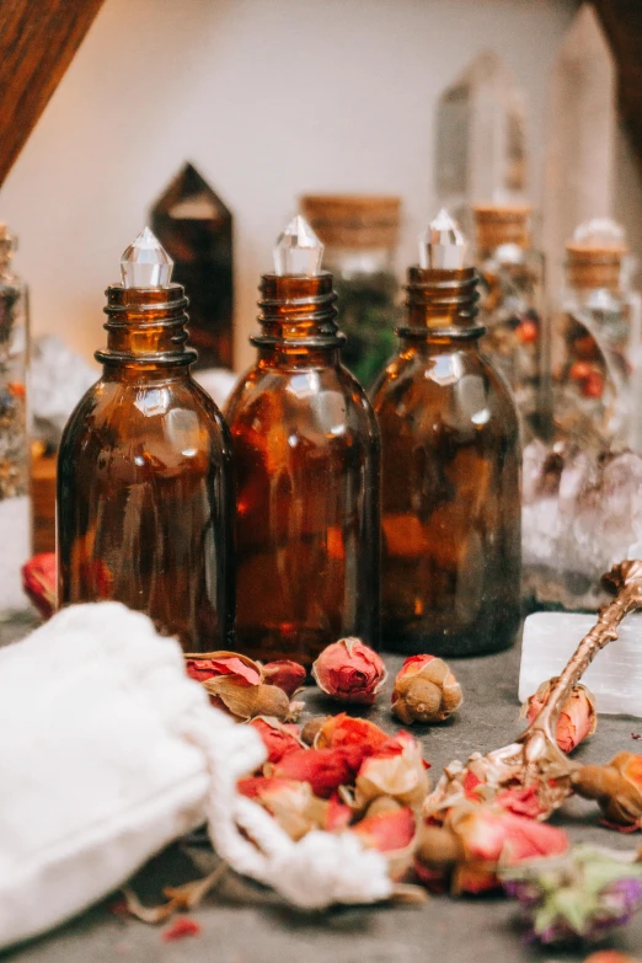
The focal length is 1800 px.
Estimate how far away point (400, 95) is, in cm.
57.3
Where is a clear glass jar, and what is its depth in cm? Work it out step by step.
Position in the image: (513, 306)
Opposite edges: (496, 206), (530, 434)
Apparent size = sqrt((530 - 496)^2 + (434 - 206)^2) = 231 px
Real size: about 6.6 cm
Distance from the camera = focal length * real size / apparent size = 1800 * 6.6 / 231 = 51.4 cm
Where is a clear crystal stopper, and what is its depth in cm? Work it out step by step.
Position in the image: (145, 263)
Opposite edges: (145, 287), (146, 228)
Apparent size = sqrt((146 - 145)^2 + (287 - 228)^2) = 59 px
Real size: about 1.1 cm
Distance from the camera = focal length * real size / apparent size = 1800 * 1.1 / 59 = 33.6 cm
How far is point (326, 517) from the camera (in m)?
0.361
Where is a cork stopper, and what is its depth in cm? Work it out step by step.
Position in the image: (353, 219)
Opposite edges: (301, 212), (397, 225)
Apparent size = sqrt((397 - 301)^2 + (225 - 212)^2) = 97 px
Real size: about 2.7 cm
Distance from the camera = focal length * real size / apparent size = 1800 * 2.7 / 97 = 50.1 cm
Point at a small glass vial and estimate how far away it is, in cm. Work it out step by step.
Position in the image: (304, 471)
Opposite edges: (297, 220), (308, 667)
Apparent size = sqrt((308 - 297)^2 + (667 - 220)^2) = 447 px
Real size: about 9.0 cm
Distance from the camera = focal length * real size / apparent size = 1800 * 9.0 / 447 = 36.2 cm
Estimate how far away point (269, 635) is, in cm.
36.7
